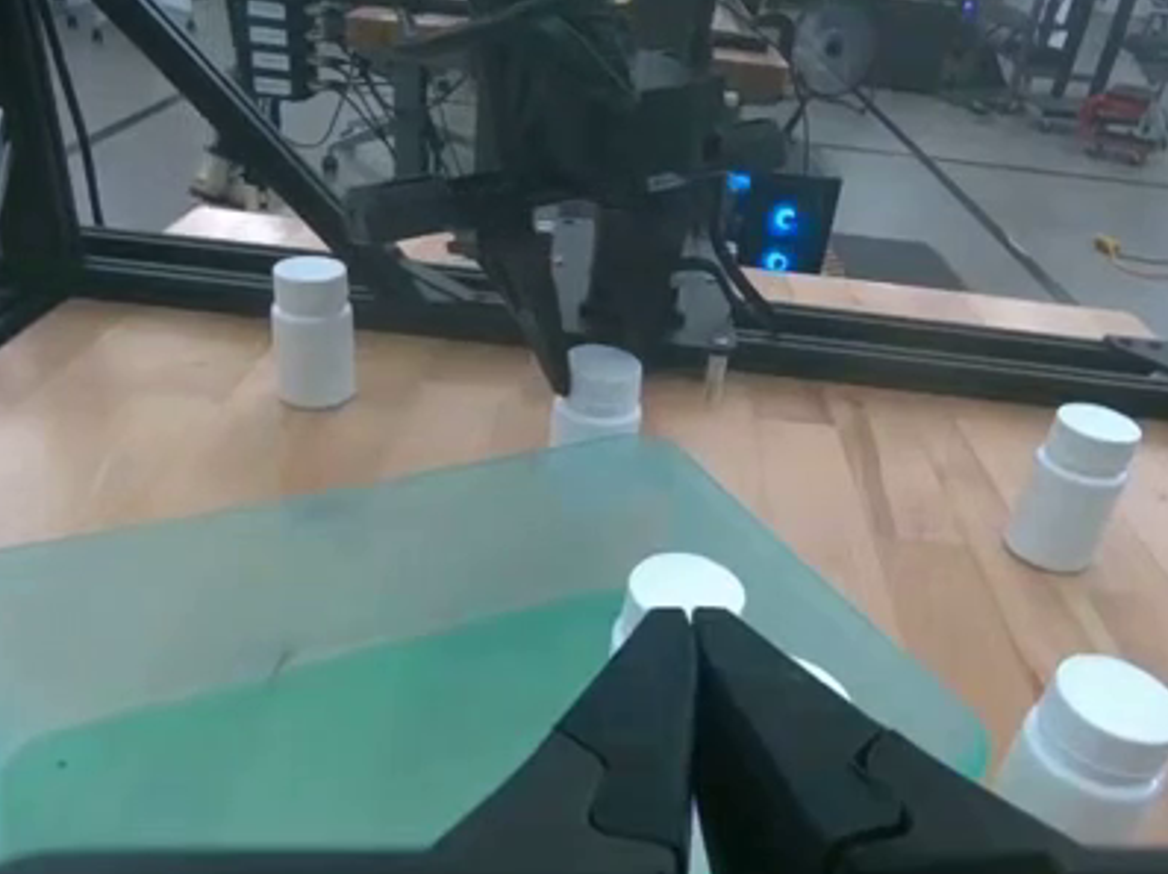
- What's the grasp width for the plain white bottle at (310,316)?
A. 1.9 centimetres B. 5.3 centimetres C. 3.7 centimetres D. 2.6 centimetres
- C
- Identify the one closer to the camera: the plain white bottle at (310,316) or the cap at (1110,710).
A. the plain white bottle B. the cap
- B
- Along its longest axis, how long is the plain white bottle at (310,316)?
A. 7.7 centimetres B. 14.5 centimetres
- A
